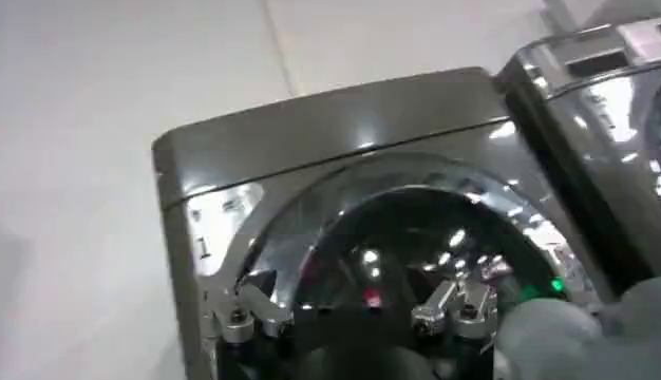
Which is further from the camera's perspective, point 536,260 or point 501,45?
point 501,45

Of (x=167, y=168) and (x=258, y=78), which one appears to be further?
(x=258, y=78)

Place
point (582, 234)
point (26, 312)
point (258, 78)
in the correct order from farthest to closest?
point (258, 78), point (26, 312), point (582, 234)

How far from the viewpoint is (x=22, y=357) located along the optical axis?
1.069 metres

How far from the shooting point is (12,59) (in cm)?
148.8

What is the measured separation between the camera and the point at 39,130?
4.509ft

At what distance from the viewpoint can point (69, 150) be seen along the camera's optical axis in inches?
53.30

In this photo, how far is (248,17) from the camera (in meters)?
1.735

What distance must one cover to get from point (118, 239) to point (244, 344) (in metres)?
1.319

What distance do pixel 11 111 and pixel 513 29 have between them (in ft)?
7.922

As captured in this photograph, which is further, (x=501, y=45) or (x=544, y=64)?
(x=501, y=45)

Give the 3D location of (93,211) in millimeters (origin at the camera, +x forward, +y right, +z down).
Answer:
(1269, -872, 80)

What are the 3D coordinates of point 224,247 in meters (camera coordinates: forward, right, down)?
(0.511, -0.156, 0.085)

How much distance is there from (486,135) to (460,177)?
0.124m

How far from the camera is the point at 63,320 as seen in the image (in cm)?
111.9

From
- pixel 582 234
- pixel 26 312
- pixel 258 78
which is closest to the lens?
pixel 582 234

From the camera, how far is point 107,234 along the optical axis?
4.072 feet

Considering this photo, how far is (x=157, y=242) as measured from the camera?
4.101ft

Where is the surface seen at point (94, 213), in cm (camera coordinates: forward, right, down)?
(126.6, -86.7, 8.7)

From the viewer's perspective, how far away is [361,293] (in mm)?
512

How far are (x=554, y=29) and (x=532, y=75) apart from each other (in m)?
1.619

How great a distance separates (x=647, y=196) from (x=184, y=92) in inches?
61.69

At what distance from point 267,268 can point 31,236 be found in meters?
1.208
